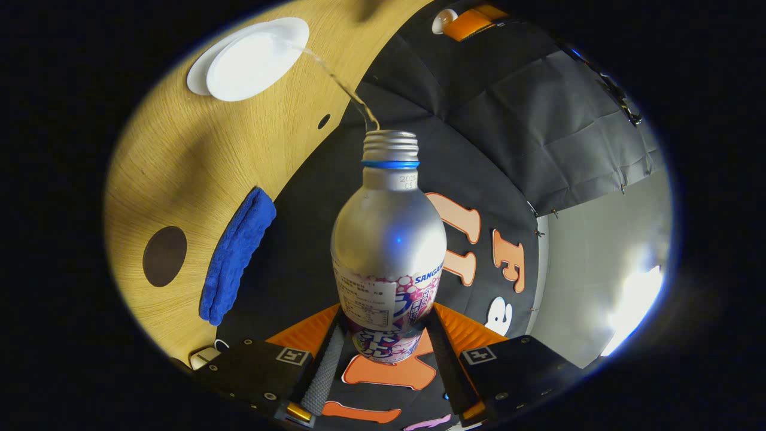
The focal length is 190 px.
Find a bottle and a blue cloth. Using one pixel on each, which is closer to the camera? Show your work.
Bottle: at (389, 237), depth: about 7.4 cm
Blue cloth: at (256, 213), depth: about 29.7 cm
Compare the depths: 7.4 < 29.7
Closer to the camera: bottle
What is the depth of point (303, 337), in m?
0.077
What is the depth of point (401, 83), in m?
0.530
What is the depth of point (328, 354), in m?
0.071
